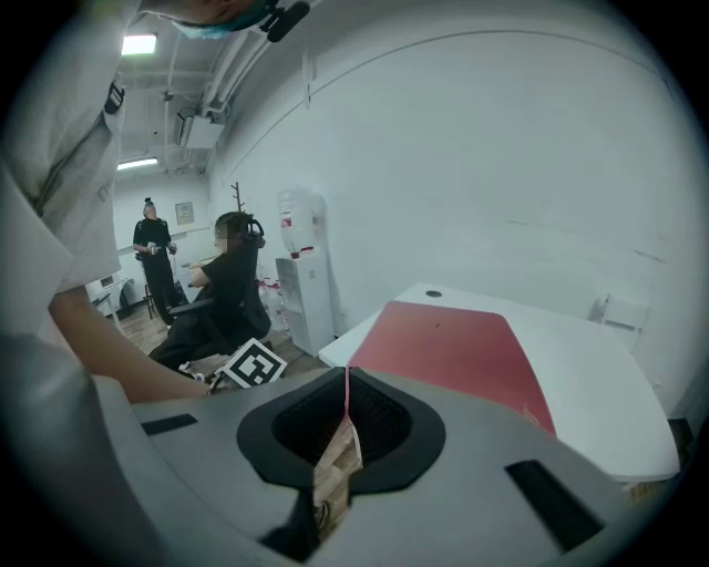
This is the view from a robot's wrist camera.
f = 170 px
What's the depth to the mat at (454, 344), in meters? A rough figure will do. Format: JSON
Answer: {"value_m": 0.36}
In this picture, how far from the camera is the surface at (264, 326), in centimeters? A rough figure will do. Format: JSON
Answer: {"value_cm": 111}
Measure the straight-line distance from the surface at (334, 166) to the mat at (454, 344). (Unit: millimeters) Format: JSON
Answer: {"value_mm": 1189}
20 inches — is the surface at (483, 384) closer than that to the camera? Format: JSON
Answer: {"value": true}
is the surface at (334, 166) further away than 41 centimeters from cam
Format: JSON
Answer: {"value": true}
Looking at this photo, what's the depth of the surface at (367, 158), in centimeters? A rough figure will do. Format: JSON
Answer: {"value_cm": 84}
